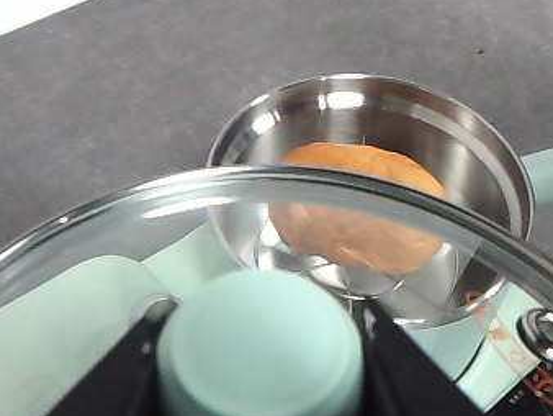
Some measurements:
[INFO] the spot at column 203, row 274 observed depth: 180 mm
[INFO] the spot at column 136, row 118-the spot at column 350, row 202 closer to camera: the spot at column 350, row 202
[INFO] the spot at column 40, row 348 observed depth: 162 mm
